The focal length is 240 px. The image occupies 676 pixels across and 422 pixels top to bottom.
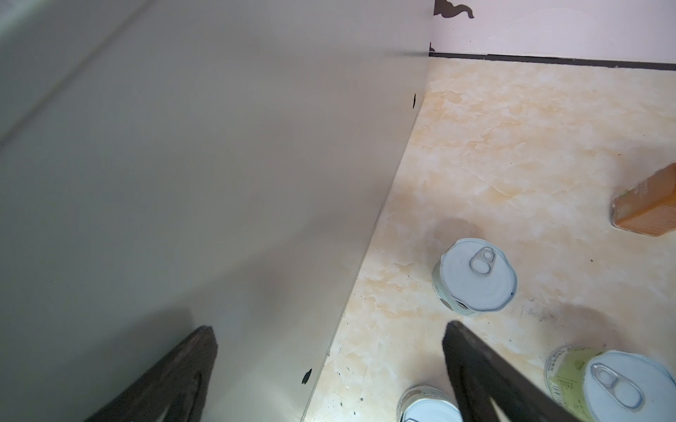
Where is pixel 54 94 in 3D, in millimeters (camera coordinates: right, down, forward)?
(-55, -20, 48)

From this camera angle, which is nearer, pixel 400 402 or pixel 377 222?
pixel 400 402

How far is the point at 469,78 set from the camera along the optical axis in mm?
454

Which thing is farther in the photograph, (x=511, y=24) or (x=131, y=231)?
(x=511, y=24)

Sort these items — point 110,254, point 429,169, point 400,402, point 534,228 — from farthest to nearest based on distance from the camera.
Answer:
1. point 429,169
2. point 534,228
3. point 400,402
4. point 110,254

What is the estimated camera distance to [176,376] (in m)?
0.071

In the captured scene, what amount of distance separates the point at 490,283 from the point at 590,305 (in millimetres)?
131

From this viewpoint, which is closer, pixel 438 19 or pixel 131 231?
pixel 131 231

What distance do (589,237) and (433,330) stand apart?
8.89 inches

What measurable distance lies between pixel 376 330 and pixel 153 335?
0.290 metres

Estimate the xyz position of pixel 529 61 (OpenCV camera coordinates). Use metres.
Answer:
(0.375, -0.242, 0.441)

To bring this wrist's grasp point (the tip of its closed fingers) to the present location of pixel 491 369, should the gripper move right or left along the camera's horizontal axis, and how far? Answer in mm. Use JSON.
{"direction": "right", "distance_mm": 49}

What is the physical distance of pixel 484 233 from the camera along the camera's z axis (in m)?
0.331

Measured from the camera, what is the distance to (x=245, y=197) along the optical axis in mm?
101

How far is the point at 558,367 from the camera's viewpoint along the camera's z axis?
0.790 feet

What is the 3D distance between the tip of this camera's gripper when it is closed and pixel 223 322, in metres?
0.048

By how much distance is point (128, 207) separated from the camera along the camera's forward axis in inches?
2.49

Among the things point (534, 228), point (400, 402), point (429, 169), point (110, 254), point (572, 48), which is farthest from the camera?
point (572, 48)

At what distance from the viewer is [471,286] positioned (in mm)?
257

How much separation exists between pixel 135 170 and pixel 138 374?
62mm

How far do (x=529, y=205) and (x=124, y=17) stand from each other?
432 mm

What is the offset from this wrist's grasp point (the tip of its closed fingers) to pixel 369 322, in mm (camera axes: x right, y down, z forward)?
(57, 105, 224)

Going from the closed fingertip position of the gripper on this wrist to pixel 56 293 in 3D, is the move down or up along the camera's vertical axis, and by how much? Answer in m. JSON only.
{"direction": "up", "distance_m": 0.030}

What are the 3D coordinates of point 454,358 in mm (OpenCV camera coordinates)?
(47, 56, 88)

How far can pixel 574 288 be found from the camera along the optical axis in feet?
0.921

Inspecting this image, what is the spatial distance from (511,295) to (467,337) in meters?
0.223

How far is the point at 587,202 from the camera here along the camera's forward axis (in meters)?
0.316
